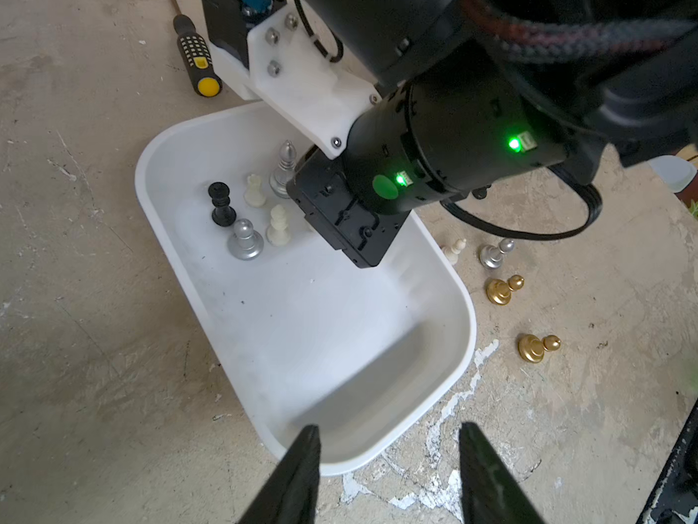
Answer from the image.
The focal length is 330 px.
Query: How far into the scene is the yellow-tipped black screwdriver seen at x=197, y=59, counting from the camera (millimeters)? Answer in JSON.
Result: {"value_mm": 326}
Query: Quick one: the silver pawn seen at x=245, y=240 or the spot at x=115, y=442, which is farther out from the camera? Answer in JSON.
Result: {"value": "silver pawn seen at x=245, y=240"}
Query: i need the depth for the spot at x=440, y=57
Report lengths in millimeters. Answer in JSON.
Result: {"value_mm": 99}
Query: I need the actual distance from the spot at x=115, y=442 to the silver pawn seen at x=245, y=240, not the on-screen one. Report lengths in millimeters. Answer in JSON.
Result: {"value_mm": 145}
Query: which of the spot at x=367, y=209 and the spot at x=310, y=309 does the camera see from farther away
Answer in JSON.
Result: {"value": "spot at x=310, y=309"}
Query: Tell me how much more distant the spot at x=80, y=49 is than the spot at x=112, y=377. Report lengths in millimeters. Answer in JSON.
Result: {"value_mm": 93}
